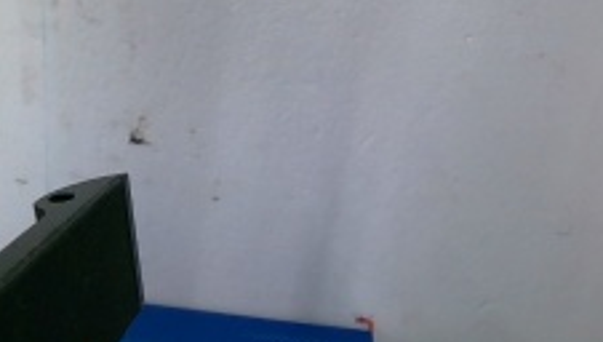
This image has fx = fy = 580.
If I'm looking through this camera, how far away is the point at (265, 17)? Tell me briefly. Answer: 0.244 m, roughly.
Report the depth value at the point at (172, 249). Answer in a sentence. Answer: I'd estimate 0.274 m.
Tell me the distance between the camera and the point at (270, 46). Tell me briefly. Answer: Somewhere near 0.247 m.
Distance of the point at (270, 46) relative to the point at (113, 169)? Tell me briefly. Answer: Estimated: 0.090 m.
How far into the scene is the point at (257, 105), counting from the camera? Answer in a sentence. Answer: It's 0.254 m away.
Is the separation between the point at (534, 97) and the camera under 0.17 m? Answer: Nope
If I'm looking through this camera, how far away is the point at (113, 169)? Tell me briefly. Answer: Approximately 0.266 m.
